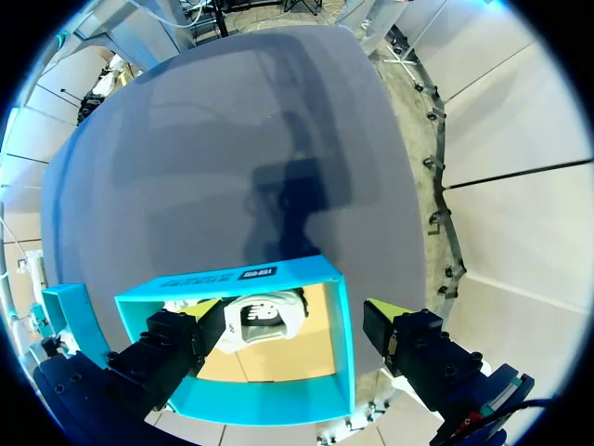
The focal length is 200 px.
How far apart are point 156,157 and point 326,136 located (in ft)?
1.247

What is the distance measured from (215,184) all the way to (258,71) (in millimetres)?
293

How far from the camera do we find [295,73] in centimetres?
35.1

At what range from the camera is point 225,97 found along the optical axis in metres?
0.348

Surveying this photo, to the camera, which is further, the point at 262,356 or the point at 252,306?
the point at 262,356

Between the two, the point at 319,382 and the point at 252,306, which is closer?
the point at 252,306

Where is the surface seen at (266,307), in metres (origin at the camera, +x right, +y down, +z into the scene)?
(-0.049, 0.135, 0.312)

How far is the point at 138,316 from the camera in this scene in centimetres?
25.5

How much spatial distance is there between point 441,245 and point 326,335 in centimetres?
132.8

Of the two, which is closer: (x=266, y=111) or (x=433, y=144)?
(x=266, y=111)

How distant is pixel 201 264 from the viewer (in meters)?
0.353

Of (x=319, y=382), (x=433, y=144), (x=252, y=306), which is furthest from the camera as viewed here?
(x=433, y=144)

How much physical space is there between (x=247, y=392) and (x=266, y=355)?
119 mm

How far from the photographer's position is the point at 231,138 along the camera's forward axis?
351 millimetres

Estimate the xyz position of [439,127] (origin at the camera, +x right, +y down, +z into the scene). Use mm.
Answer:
(1218, -844, 1169)

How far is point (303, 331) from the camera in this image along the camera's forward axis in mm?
359

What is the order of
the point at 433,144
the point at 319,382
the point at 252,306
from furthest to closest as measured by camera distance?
1. the point at 433,144
2. the point at 319,382
3. the point at 252,306

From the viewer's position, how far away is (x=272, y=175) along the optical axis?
355 mm

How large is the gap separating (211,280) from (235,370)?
0.261 m

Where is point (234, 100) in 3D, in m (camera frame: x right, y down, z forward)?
(-0.134, -0.276, 0.349)

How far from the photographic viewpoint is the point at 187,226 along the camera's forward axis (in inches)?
13.84

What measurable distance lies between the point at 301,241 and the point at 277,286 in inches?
5.92

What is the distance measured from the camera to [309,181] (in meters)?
0.357
